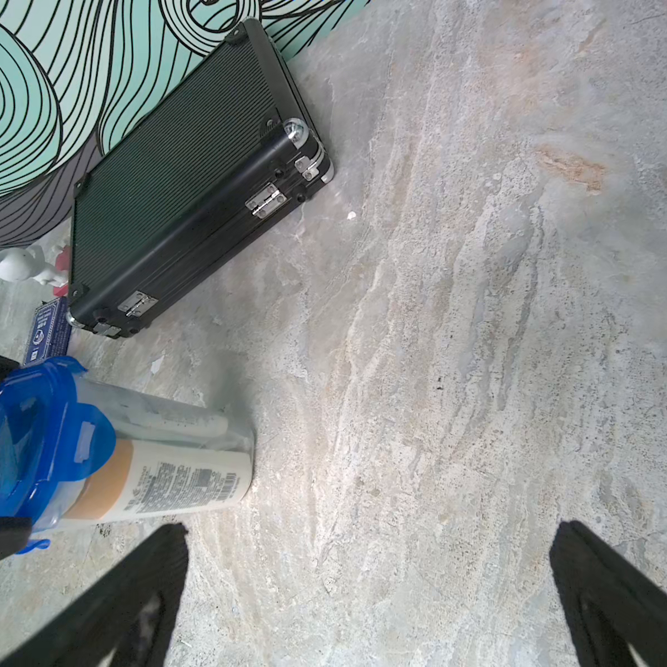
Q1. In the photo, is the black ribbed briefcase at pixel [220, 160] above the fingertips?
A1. Yes.

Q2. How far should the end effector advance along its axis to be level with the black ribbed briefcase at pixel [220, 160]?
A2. That'd be 30.7 centimetres.

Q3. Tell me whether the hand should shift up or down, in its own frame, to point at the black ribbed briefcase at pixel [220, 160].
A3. You'd move up.

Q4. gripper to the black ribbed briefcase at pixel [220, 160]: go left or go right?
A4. Left, judging by the image.

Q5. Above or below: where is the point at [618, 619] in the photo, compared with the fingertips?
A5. The point at [618, 619] appears below the fingertips in the photo.

